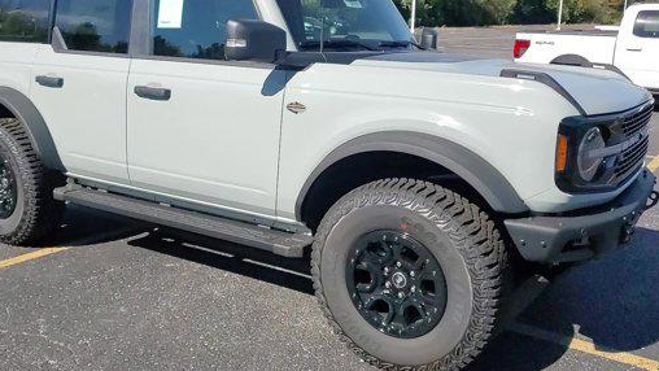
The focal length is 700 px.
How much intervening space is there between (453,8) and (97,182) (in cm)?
6588

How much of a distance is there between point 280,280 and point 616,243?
2.09 meters

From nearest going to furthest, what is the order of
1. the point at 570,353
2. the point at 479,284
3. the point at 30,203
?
the point at 479,284
the point at 570,353
the point at 30,203

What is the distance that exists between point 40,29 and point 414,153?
3065mm

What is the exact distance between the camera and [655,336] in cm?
385

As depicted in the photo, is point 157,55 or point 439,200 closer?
point 439,200

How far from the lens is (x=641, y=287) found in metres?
4.52

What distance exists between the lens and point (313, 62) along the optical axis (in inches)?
139

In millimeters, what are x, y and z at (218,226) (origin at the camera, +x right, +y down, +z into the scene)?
(-613, 226, 3833)

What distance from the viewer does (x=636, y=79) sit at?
12.7 m

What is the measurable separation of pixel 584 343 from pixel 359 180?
147 cm

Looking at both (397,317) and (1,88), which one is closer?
(397,317)

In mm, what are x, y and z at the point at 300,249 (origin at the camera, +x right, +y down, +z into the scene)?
(-148, 324, 3520)

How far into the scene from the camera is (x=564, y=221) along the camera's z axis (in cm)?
299

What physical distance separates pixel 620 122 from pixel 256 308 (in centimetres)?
217

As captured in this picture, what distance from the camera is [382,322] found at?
3.33 m

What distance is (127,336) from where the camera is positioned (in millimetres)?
3621

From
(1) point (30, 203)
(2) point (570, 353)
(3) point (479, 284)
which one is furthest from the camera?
(1) point (30, 203)

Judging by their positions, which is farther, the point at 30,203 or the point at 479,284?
the point at 30,203

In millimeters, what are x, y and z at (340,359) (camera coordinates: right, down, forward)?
(54, 864, 3470)

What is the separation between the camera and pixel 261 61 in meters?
3.47

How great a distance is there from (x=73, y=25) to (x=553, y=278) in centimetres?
342

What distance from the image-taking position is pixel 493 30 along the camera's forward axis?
57.4 metres
